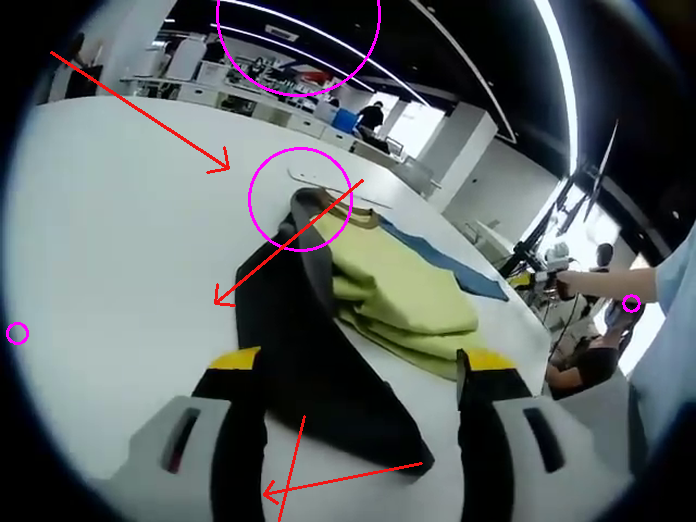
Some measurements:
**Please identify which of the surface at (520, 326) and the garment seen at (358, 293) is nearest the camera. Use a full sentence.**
In this photo, of the surface at (520, 326) and the garment seen at (358, 293), the one closer to the camera is the garment seen at (358, 293).

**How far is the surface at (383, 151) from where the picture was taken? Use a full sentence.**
Seen from the camera, the surface at (383, 151) lies at a depth of 2721 mm.

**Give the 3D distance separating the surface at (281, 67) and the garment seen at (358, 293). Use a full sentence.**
The direct distance between the surface at (281, 67) and the garment seen at (358, 293) works out to 6183 mm.

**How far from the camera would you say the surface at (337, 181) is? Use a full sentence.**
The distance from the camera to the surface at (337, 181) comes out to 550 mm.

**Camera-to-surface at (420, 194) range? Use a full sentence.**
Relative to the camera, the surface at (420, 194) sits at a depth of 2815 mm.

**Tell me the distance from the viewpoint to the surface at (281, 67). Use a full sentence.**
The surface at (281, 67) has a depth from the camera of 3919 mm.

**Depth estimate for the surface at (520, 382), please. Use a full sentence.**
The distance from the camera to the surface at (520, 382) comes out to 66 mm.

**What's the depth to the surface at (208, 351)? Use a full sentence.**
In this image, the depth of the surface at (208, 351) is roughly 117 mm.

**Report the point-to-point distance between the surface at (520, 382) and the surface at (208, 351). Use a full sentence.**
The surface at (520, 382) and the surface at (208, 351) are 173 mm apart.

